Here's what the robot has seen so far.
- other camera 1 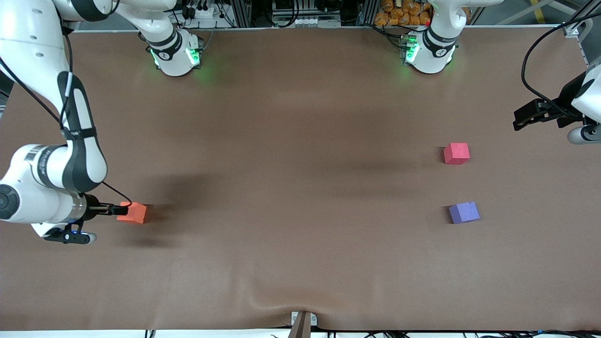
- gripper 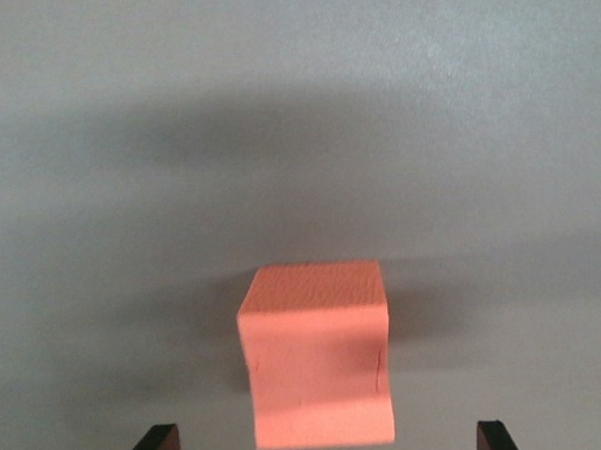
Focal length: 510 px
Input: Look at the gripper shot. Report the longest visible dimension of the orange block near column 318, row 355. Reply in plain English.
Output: My estimate is 3.3 in.
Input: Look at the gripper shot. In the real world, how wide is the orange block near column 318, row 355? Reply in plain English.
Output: Probably around 2.3 in.
